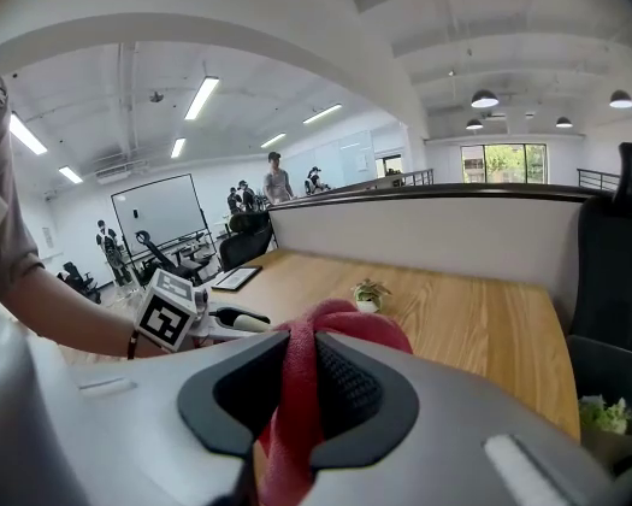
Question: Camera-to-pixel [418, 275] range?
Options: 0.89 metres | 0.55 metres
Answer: 0.55 metres

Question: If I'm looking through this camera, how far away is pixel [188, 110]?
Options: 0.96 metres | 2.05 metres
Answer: 2.05 metres

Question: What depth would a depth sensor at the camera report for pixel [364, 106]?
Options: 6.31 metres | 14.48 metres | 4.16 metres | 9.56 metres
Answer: 4.16 metres

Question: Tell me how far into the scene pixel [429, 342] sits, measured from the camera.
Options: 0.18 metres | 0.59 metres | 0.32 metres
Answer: 0.32 metres

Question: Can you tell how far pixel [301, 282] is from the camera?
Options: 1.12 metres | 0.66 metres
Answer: 0.66 metres

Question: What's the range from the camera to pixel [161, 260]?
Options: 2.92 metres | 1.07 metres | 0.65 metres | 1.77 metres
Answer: 1.77 metres

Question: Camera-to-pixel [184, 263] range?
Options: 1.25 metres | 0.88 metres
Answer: 1.25 metres

